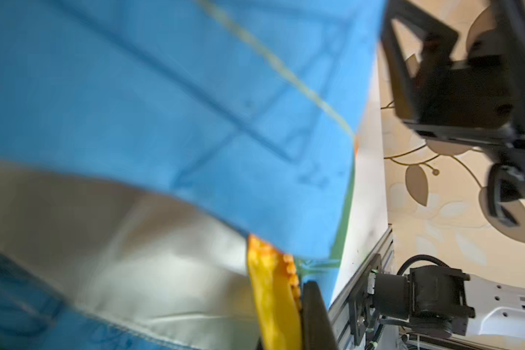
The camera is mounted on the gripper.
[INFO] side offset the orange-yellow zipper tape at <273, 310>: left: 6 mm
